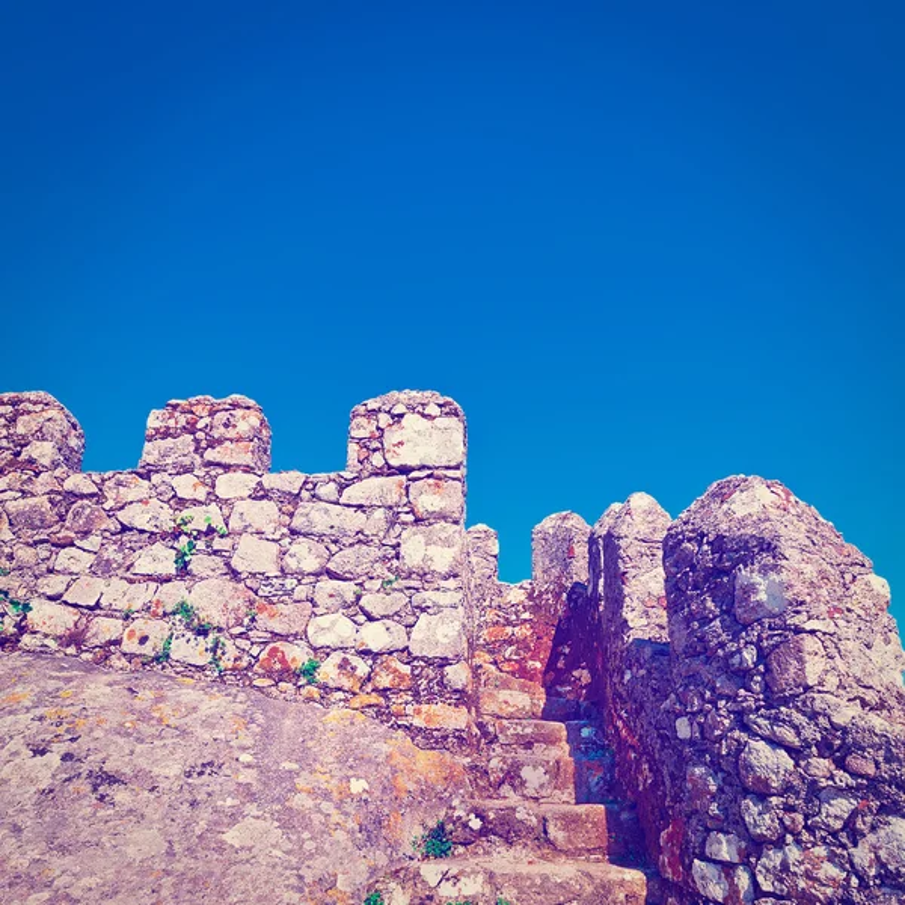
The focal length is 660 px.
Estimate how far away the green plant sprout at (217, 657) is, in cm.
486.3
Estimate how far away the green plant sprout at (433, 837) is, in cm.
400.4
